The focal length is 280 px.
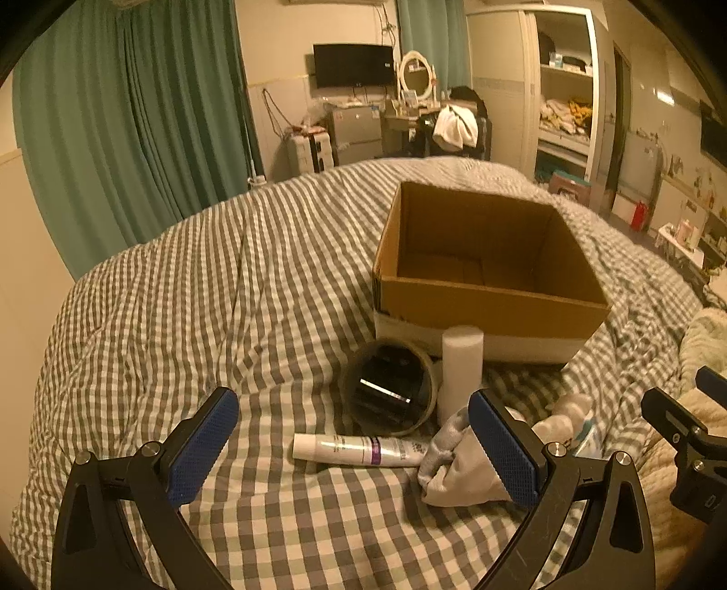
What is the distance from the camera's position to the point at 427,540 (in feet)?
0.433

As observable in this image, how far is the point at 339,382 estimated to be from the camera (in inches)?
9.69

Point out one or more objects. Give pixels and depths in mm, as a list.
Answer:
- white cylinder (461, 363): 193 mm
- tape roll (391, 392): 209 mm
- cardboard box (489, 313): 196 mm
- white tube (359, 450): 187 mm
- checked duvet (191, 290): 404 mm
- white sock (459, 477): 134 mm

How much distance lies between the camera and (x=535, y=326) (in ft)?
0.635

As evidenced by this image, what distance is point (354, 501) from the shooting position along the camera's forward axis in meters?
0.151

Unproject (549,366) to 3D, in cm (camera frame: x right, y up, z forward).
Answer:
(20.9, -6.1, 23.8)

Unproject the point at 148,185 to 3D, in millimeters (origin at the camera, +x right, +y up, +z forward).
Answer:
(-1599, 972, 1599)

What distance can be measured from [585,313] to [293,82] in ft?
8.254

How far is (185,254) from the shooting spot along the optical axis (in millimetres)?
470

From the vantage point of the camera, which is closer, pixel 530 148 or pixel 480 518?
pixel 480 518

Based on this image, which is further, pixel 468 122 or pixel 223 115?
pixel 223 115

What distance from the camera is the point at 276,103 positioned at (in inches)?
69.93

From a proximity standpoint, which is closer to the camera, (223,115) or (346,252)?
(346,252)

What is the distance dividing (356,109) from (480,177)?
160.2 cm

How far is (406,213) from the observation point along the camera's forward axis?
1.098 ft

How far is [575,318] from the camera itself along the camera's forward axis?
17.8 centimetres

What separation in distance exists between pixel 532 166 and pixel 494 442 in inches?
118.51

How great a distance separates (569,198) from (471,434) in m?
2.319
